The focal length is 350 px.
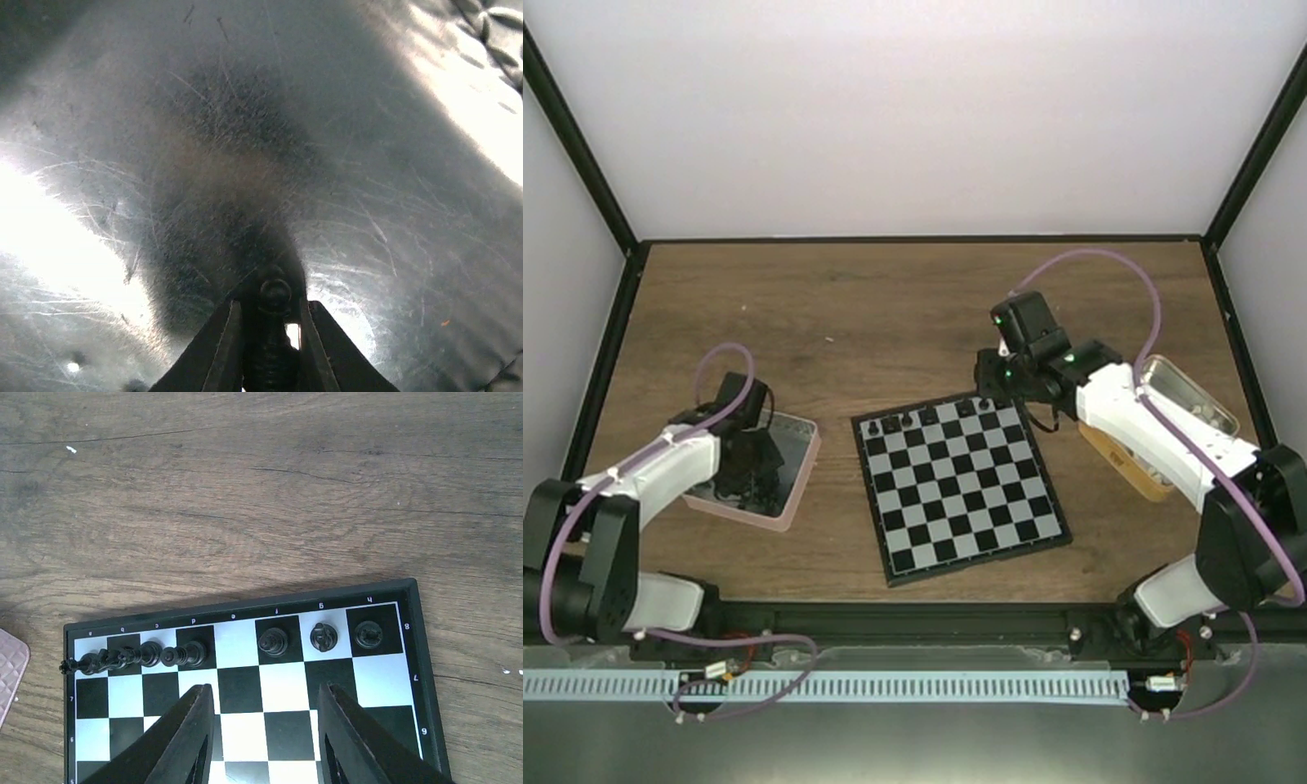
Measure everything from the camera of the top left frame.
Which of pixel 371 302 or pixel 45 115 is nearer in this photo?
pixel 45 115

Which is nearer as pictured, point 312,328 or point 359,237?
point 312,328

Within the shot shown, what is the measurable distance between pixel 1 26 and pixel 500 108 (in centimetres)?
12.2

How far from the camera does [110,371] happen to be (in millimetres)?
98

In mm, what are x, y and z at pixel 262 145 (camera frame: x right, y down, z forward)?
(0, -13, 88)

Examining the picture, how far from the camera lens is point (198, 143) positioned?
8.6 centimetres

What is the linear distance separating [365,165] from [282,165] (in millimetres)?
22

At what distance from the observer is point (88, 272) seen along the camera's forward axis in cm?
9.1

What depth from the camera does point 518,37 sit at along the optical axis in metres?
0.077

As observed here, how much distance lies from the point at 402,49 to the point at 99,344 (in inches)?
4.36

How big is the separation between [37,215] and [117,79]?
0.039 metres

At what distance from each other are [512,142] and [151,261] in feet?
0.339

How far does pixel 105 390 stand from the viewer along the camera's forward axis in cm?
9.8

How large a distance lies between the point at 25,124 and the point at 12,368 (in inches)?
2.58

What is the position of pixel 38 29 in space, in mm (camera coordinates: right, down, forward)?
(-48, -36, 76)

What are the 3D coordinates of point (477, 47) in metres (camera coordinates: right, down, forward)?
(0.055, -0.038, 0.088)

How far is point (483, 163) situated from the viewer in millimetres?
95

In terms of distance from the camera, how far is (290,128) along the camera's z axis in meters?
0.088

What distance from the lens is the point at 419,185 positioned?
9.5 centimetres

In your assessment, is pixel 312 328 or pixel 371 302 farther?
pixel 371 302

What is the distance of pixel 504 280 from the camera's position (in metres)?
0.105
